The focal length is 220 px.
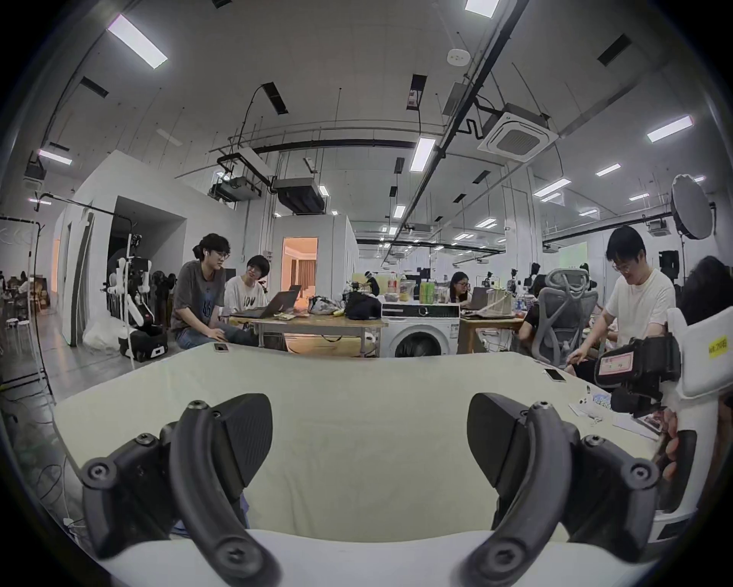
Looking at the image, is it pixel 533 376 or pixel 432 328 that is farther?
pixel 432 328

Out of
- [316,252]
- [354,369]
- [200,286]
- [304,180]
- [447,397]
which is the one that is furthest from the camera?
[316,252]

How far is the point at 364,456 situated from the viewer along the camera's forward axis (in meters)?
0.409

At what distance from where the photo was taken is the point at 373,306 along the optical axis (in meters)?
1.470

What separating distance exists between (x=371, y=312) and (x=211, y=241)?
1258mm

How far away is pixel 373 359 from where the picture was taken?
1178mm

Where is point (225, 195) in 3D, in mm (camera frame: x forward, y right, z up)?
(4750, -3871, 2718)

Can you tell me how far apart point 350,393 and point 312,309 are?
36.74 inches

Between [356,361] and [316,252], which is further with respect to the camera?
[316,252]

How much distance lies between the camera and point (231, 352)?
1.027 metres

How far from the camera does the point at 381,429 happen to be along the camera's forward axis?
0.521 m

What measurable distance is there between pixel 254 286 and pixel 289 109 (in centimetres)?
490.7

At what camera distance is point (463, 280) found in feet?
7.232

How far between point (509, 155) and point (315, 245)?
18.265ft

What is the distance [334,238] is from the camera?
638.2cm

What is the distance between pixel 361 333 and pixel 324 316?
0.275 m

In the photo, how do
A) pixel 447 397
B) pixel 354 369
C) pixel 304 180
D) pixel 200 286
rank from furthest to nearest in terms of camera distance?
pixel 304 180 → pixel 200 286 → pixel 354 369 → pixel 447 397

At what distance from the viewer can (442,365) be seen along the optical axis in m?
1.054

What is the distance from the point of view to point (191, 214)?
3.669 m

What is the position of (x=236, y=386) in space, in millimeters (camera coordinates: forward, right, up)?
(662, -479, -340)

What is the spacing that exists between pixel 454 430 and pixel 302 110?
245.51 inches

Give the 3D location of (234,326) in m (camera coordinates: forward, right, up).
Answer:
(1.439, -0.997, -0.246)

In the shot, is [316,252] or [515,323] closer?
[515,323]
